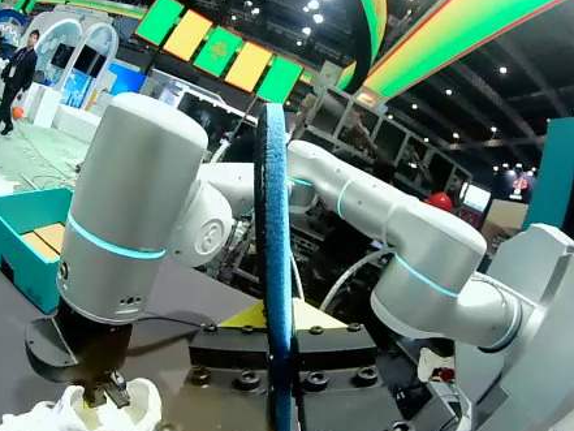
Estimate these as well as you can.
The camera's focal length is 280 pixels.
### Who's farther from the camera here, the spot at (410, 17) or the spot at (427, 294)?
The spot at (410, 17).

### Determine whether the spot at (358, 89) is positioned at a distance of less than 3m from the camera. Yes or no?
No.

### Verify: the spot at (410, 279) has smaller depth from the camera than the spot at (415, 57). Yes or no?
Yes.

